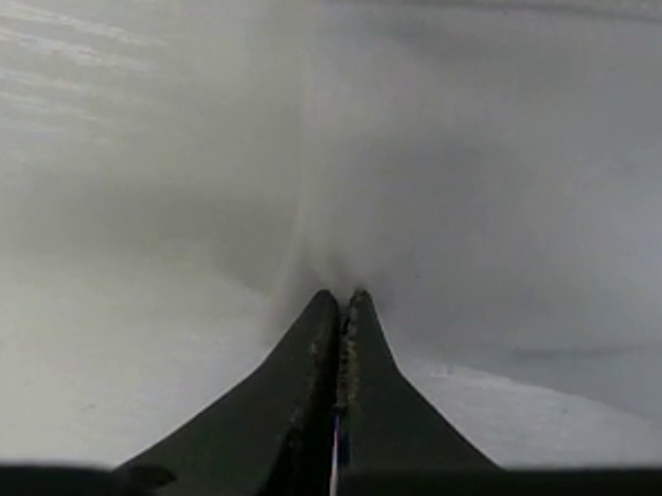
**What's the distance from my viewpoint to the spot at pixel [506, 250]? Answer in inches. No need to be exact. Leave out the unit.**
6

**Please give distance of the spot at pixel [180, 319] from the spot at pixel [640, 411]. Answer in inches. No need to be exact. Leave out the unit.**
4

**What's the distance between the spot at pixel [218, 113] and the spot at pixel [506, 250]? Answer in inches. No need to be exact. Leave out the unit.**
2

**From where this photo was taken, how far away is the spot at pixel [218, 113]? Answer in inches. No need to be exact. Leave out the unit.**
6

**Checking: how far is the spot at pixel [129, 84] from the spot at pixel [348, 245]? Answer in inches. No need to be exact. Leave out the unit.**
2

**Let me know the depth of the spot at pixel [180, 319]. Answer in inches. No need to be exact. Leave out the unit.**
7

